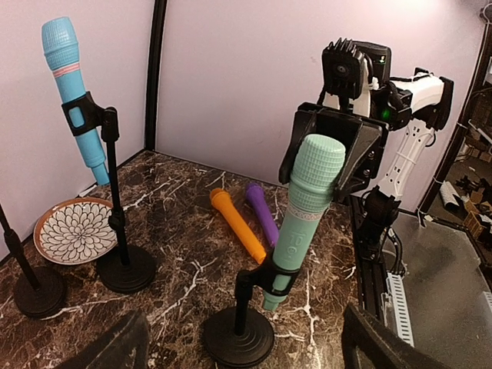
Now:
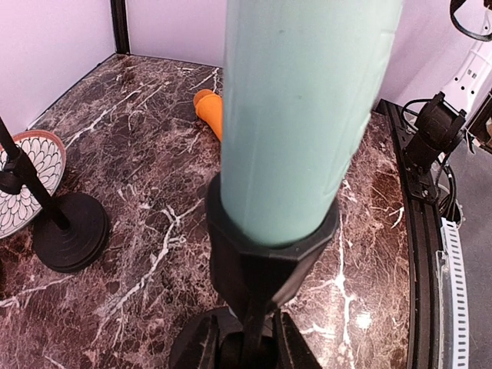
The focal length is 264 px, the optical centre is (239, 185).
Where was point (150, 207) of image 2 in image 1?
[183, 259]
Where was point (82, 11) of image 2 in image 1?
[127, 113]
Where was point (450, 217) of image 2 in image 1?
[396, 272]
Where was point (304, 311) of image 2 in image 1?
[283, 324]
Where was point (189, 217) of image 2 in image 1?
[209, 267]
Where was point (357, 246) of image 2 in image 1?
[319, 289]
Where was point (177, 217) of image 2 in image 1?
[201, 266]
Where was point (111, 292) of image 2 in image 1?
[157, 307]
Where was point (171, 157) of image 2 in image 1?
[196, 231]
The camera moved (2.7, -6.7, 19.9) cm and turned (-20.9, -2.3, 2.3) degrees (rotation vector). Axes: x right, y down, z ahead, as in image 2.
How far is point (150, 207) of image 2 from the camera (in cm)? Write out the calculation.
In image 1: (183, 259)
Lens distortion: small
Corrected for the turn = (183, 259) rotated by (20.9, 2.3, -2.3) degrees = (197, 162)
Disparity in x = 197 - 150 = 47 px
Pixels from centre = 197 - 239 = -42 px
Depth = (focal length × move right - pixels from centre × move ahead) / disparity = (264 × 2.7 - (-42) × 19.9) / 47 = (712.8 - (-835.8)) / 47 = 1548.6 / 47 = 32.9 cm
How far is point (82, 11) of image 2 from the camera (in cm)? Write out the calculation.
In image 1: (127, 113)
Lens distortion: too large to triangulate
Depth by eye ≈ 44.8 cm
